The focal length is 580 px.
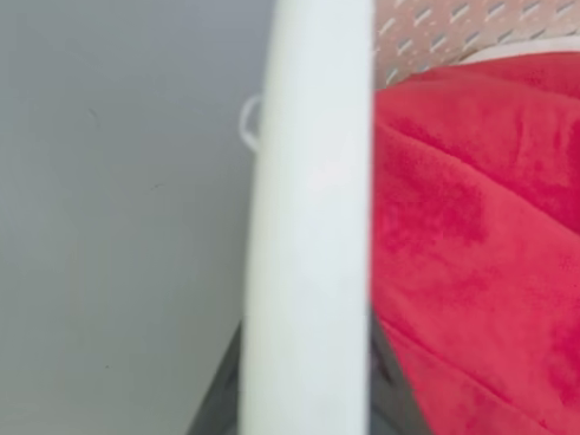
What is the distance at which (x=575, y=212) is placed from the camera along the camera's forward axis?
144mm

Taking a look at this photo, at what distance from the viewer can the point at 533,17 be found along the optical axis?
179 millimetres

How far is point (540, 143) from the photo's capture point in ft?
0.469

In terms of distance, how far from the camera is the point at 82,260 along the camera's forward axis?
237mm

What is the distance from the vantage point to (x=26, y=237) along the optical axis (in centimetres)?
23.4

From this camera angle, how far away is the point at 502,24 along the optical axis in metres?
0.179
